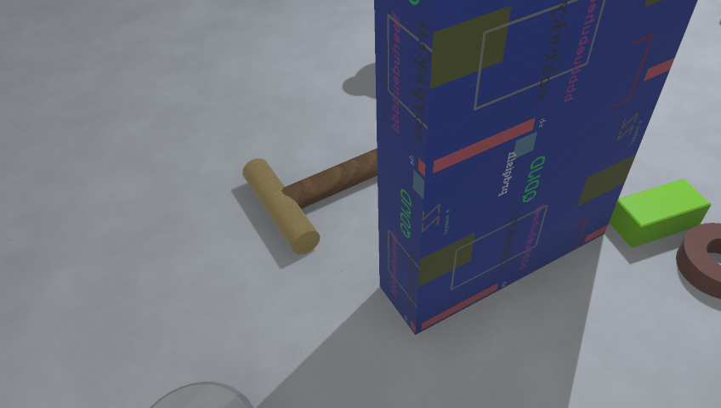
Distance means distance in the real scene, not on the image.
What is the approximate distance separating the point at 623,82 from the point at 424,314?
212 millimetres

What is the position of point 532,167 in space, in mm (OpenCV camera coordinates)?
(114, -24, 397)

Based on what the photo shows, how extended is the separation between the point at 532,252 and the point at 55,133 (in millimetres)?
517

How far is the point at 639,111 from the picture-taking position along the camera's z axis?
423mm

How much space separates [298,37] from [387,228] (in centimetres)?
42.7

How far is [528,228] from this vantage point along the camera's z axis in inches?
17.72

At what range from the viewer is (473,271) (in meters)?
0.449

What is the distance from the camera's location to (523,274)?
0.499 metres

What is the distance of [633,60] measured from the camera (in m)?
0.377

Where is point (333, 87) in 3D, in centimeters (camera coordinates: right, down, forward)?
(-3.1, -13.6, 69.8)

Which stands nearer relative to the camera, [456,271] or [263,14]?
[456,271]

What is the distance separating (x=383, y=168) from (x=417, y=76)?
0.099m

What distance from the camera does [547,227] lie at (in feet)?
1.528

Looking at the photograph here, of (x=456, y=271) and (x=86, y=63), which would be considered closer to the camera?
(x=456, y=271)

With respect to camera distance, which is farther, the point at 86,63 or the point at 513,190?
the point at 86,63

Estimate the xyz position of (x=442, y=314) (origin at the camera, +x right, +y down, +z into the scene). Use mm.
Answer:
(64, 87, 470)

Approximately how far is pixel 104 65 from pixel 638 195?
627 mm

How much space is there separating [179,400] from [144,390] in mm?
59

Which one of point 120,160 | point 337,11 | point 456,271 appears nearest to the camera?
point 456,271

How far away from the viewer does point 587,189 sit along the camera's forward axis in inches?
18.03

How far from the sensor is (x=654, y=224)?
50.4 centimetres

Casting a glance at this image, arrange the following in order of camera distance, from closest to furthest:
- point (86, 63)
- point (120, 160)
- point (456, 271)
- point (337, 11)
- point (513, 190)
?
point (513, 190) → point (456, 271) → point (120, 160) → point (86, 63) → point (337, 11)

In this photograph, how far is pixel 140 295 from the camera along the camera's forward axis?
504mm
